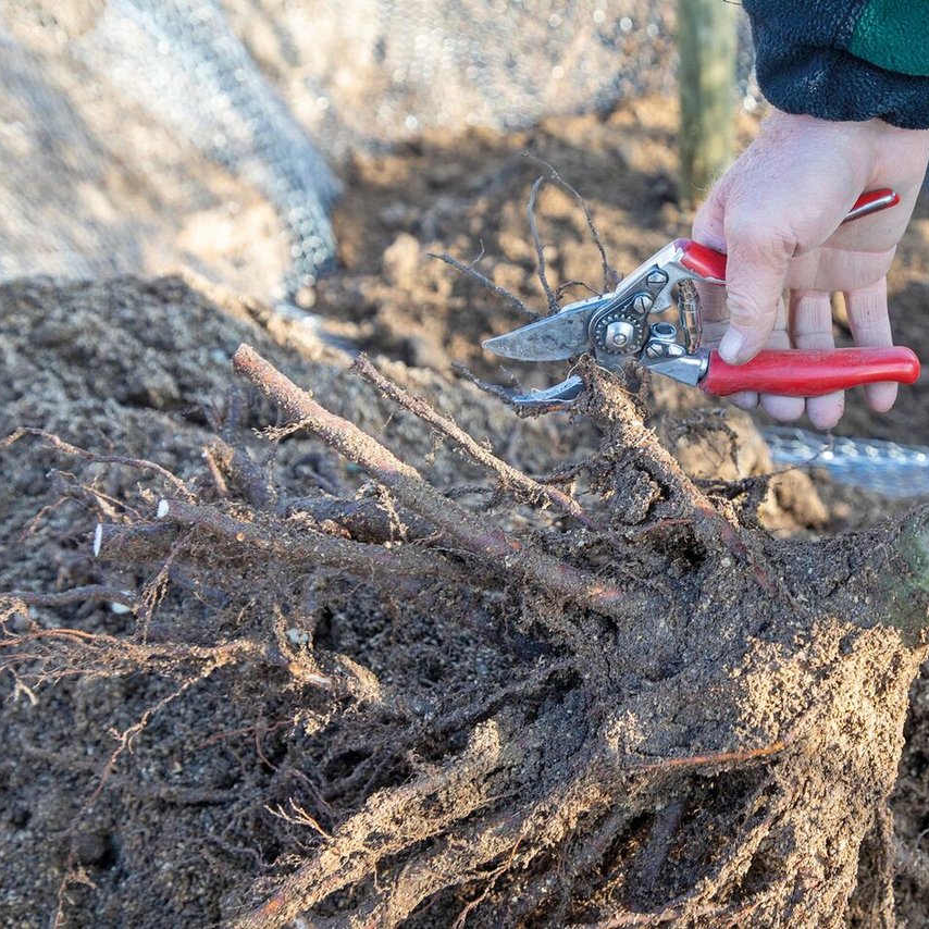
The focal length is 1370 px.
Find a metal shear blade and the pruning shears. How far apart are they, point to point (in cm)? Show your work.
Metal shear blade: at (548, 334), depth ≈ 66.5 cm
Pruning shears: at (680, 344), depth ≈ 67.3 cm
Gap across the image ≈ 6.4 cm
Depth gap = 67.3 − 66.5 = 0.8 cm
Total distance = √(gap across the image² + depth gap²) = √(6.4² + 0.8²) = 6.4 cm
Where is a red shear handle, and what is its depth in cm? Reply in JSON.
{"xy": [717, 261], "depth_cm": 66.8}
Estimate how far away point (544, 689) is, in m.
0.618
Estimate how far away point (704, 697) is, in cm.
57.8
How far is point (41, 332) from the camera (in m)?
0.878
